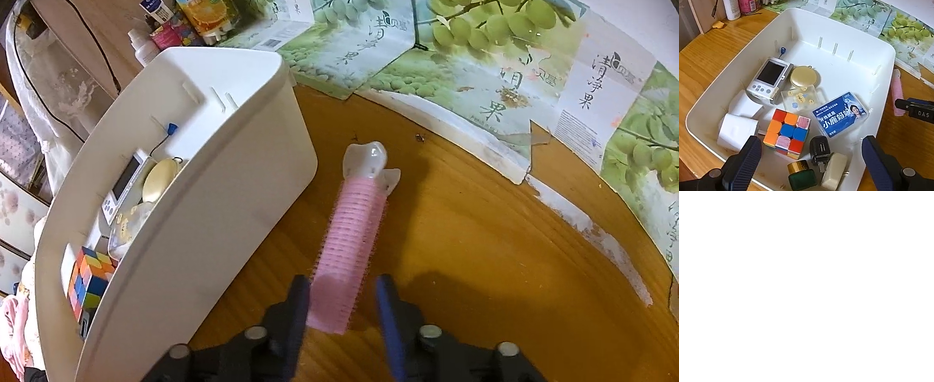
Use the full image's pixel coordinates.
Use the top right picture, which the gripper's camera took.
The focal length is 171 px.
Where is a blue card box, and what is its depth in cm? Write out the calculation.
Location: (841, 114)
Opposite edges: (831, 100), (848, 127)
Apparent size = √((848 − 831)² + (127 − 100)²) = 32 px
Actual size ≈ 5.4 cm
Depth = focal length × actual size ÷ apparent size = 171 × 5.4 ÷ 32 = 28.9 cm
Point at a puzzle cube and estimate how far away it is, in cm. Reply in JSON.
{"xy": [788, 132], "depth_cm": 23.1}
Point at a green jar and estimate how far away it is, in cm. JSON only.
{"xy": [802, 176], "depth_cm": 21.7}
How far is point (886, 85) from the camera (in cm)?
25.9
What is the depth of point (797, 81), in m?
0.32
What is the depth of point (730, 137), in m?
0.22
